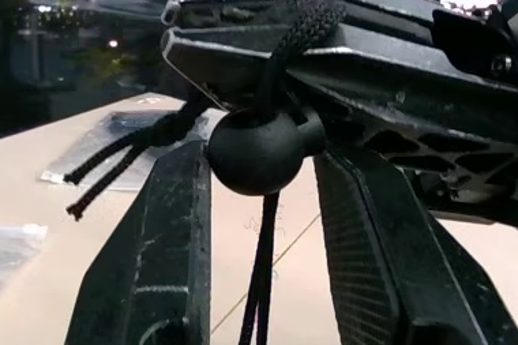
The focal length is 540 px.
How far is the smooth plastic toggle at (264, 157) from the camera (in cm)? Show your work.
Real span ~ 1.2 cm
Edges: (264, 123), (266, 194)
Apparent span = sqrt((266 - 264)**2 + (194 - 123)**2) = 71 px
Depth = focal length * real span / apparent span = 540 * 1.2 / 71 = 9.1 cm
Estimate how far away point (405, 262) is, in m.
0.064
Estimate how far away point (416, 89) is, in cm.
9.9
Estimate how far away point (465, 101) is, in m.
0.103
